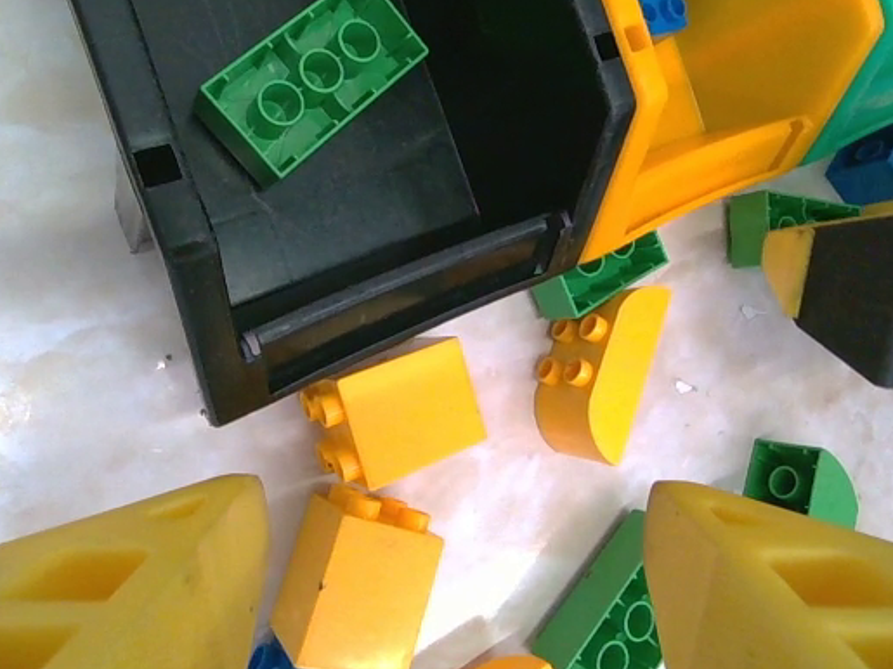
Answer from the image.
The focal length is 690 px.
Going by the photo, to move the green brick seen at <307, 80> to where the blue brick seen at <892, 163> is, would you go right or left? Answer: Right
the spot where the blue brick seen at <892, 163> is: what camera-relative move (left/right, up/down, forward/back) gets the yellow brick seen at <356, 586> there? Answer: Right by 22.8 cm, up by 13.1 cm and forward by 13.4 cm
The blue brick seen at <892, 163> is fixed. To meet it, should the green brick seen at <307, 80> go farther from the camera or closer to the camera? Reply with one of those two words. Answer: Farther
Starting at the yellow brick seen at <356, 586> in the picture, would you move down or up to reach the green brick seen at <307, 80>? Answer: Up
